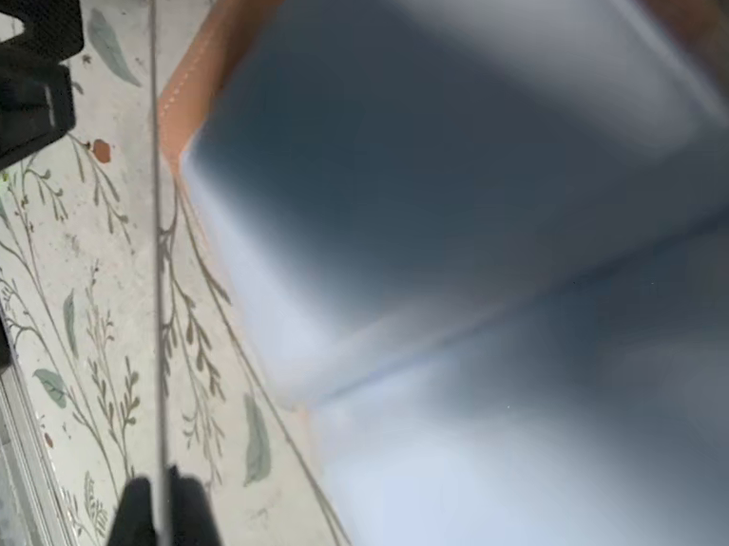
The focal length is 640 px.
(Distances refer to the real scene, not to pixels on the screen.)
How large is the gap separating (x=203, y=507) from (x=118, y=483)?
0.562ft

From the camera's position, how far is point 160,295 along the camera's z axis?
0.185 m

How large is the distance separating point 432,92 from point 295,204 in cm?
3.6

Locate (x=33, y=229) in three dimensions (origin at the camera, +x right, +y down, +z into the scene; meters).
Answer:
(-0.133, -0.014, 0.238)

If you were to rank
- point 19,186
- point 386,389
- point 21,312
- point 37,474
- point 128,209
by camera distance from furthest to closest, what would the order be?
point 37,474, point 21,312, point 19,186, point 128,209, point 386,389

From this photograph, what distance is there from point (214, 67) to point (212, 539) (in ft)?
0.285

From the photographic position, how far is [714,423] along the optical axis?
0.093 meters

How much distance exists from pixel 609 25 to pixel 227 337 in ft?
0.373

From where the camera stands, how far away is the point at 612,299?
3.74 inches

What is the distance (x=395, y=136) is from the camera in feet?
0.344

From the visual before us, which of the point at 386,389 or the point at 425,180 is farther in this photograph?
the point at 386,389

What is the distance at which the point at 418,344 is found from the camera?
4.56 inches

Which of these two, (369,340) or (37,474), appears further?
(37,474)

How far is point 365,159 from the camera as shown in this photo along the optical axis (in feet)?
0.361

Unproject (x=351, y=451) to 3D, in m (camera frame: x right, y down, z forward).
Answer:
(-0.004, 0.032, 0.136)

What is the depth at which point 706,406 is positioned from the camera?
0.093m

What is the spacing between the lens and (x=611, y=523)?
0.346ft

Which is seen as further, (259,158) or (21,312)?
(21,312)

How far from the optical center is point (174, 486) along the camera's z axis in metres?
0.091

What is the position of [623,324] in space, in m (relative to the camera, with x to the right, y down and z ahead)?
(0.030, 0.005, 0.095)

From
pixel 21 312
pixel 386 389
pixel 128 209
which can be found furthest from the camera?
pixel 21 312

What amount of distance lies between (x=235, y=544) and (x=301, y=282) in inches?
3.83

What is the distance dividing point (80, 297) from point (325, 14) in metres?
0.160
